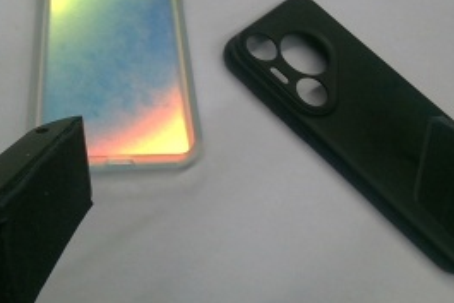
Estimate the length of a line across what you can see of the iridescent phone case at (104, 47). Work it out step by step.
Physical size ≈ 7.3 cm
Endpoints: (38, 47), (185, 47)
Size in the image = 185 − 38 = 147 px
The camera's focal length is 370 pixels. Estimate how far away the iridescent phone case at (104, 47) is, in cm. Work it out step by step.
Distance from the camera = focal length × physical size ÷ size in the image = 370 × 7.3 ÷ 147 = 18.4 cm
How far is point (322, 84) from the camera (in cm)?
19.7
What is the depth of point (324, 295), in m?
0.160
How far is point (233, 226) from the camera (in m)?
0.164
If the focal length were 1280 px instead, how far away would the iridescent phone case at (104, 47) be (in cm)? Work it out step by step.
Distance from the camera = focal length × physical size ÷ size in the image = 1280 × 7.3 ÷ 147 = 63.6 cm
